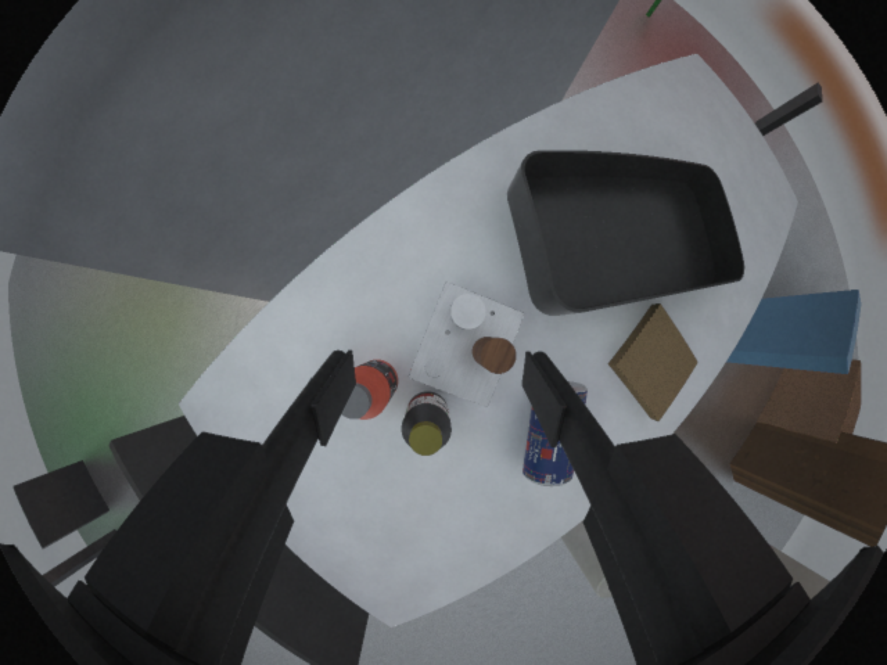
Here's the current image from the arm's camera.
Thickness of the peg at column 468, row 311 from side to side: 3.7 centimetres
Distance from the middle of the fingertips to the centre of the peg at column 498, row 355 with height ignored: 6.0 centimetres
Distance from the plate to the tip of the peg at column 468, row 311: 2.8 centimetres
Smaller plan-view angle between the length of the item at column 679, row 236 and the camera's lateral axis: 11 deg
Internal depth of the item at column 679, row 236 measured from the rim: 6.9 centimetres
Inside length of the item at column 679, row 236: 37.3 centimetres
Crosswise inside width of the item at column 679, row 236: 18.8 centimetres
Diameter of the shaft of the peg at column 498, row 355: 3.4 centimetres
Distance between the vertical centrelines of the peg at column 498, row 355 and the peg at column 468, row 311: 5.1 centimetres
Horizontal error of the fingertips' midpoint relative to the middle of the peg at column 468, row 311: 5.1 centimetres
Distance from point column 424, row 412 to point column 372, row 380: 6.0 centimetres
